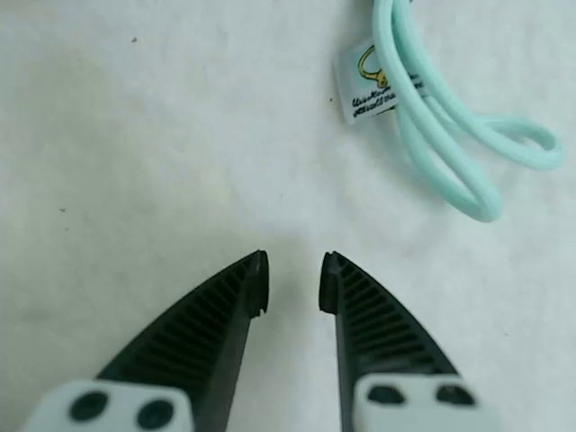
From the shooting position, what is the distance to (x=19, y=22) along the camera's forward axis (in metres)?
0.168

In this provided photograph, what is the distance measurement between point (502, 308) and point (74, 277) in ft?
0.619

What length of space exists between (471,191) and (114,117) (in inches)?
5.78

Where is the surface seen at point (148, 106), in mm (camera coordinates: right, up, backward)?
(-56, 43, -169)

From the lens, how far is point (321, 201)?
17.6 centimetres

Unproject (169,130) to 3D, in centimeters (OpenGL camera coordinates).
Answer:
(-4.7, 3.3, -16.9)

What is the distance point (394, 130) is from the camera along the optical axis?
0.591ft

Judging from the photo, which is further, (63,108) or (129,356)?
(63,108)

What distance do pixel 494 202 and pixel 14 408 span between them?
205 millimetres

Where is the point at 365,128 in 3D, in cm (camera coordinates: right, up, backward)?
(3.6, 3.6, -17.8)

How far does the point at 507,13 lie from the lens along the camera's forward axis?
19.1cm

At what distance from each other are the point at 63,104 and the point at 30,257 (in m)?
0.064

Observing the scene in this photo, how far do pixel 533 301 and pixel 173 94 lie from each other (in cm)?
18.7

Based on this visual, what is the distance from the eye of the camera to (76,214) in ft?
0.547

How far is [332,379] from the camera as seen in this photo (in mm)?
177

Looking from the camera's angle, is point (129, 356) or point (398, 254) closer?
point (129, 356)

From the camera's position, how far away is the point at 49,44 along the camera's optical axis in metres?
0.170

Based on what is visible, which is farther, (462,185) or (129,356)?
(462,185)

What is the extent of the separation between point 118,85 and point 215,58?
0.042m

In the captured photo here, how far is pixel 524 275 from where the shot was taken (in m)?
0.192

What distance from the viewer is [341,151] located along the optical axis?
6.94 inches
